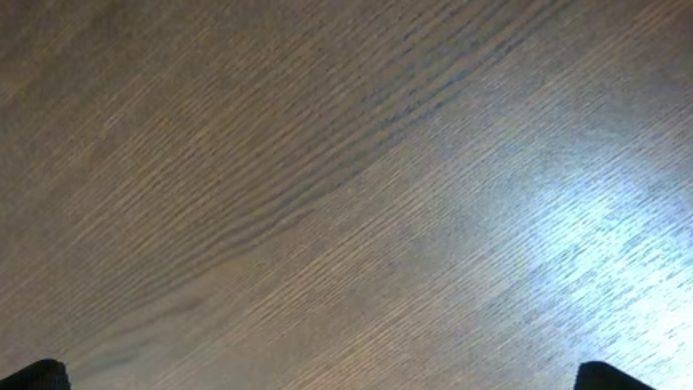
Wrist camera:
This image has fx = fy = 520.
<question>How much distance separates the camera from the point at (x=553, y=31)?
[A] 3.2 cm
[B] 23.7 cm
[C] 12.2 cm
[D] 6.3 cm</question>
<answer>[B]</answer>
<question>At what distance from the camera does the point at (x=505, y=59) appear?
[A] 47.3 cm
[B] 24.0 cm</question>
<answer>[B]</answer>
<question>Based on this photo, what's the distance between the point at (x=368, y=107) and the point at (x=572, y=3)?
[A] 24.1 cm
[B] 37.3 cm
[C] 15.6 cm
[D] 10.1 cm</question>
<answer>[D]</answer>
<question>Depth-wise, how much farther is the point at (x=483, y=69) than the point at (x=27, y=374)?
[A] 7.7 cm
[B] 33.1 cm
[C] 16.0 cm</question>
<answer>[C]</answer>
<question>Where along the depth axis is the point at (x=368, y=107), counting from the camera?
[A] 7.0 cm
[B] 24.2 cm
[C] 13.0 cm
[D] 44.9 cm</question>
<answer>[B]</answer>
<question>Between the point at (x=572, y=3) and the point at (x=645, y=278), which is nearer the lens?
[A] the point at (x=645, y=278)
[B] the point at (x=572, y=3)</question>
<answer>[B]</answer>
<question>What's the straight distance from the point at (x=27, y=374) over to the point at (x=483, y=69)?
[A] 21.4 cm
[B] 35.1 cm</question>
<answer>[A]</answer>
